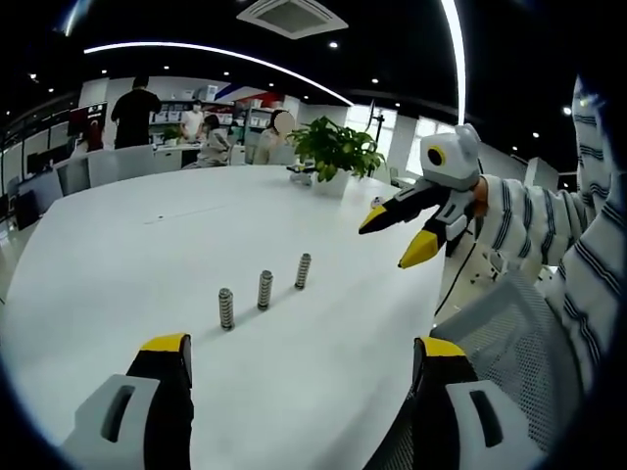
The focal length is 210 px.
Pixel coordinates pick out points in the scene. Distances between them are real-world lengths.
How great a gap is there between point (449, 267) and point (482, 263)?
121.2cm

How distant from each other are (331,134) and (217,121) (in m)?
2.156

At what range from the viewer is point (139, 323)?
0.178 meters

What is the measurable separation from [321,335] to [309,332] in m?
0.016

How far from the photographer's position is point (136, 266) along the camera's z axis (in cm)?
25.7

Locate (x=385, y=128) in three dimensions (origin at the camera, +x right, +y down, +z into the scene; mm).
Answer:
(2165, -3231, 4876)

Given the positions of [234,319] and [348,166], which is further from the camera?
[348,166]

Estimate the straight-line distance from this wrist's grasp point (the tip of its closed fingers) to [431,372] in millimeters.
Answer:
71

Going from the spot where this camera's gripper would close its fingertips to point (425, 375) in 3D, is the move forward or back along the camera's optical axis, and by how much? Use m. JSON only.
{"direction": "back", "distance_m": 0.052}

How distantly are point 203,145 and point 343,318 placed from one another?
2.689 m

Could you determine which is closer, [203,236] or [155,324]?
[155,324]

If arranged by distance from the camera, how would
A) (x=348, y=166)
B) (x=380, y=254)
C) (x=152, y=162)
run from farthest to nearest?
1. (x=152, y=162)
2. (x=348, y=166)
3. (x=380, y=254)

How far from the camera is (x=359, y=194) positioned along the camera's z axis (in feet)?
3.405

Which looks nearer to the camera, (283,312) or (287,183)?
(283,312)

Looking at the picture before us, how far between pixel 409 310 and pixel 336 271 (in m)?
0.151

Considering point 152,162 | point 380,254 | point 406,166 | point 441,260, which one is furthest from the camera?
point 406,166

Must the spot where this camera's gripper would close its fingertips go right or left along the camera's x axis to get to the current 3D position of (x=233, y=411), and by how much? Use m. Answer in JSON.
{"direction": "left", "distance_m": 0.072}

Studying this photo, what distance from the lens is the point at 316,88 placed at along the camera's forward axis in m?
4.904

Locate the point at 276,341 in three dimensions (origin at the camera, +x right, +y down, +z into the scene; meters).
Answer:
(-0.037, 0.113, 0.221)

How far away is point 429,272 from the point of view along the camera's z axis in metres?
0.437

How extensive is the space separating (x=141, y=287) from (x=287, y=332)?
0.736ft

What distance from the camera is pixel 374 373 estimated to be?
197 millimetres

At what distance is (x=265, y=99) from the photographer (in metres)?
5.154

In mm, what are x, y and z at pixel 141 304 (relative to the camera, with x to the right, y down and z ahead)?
(-225, 81, 204)

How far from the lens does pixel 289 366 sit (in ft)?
0.635

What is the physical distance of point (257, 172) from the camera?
1.056 m

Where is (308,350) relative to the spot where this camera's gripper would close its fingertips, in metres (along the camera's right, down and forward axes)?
(-0.004, 0.065, 0.102)
